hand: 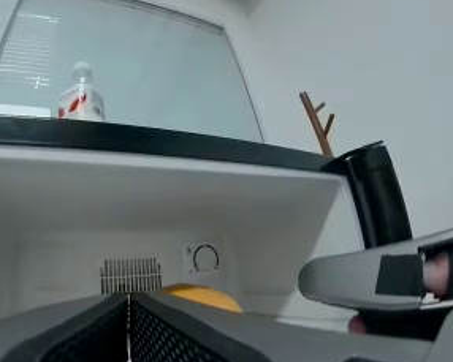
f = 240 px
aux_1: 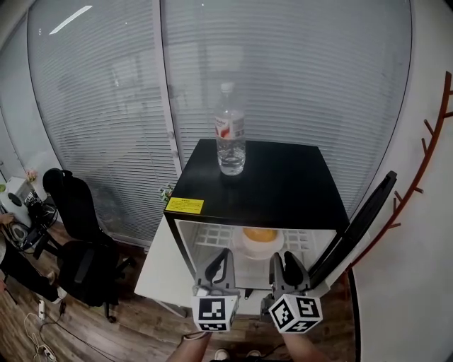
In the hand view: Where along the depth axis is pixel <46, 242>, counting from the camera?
23.1 cm

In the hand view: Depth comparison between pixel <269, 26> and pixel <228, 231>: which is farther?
pixel <269, 26>

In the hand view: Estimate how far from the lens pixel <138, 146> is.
13.6 cm

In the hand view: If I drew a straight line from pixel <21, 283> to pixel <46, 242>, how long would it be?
6.1 cm

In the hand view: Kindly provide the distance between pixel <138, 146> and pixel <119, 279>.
22.3 cm

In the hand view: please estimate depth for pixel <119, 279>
27.7 cm

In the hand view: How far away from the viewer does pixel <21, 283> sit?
19.8 cm

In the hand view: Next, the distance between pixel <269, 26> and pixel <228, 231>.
142.9 cm

